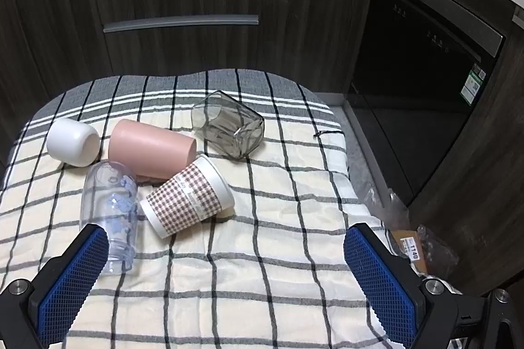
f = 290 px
If the white cup at (74, 143) were slid sideways to the farther side edge of the photo, which edge would it reach, left or right?
right
When shrinking the frame from the right edge only, which survives the crop longest, the white cup at (74, 143) or the pink cup at (153, 151)?
the white cup
If a curtain were drawn across the photo starting from the right edge, would the pink cup at (153, 151) be hidden before the centre is?
no
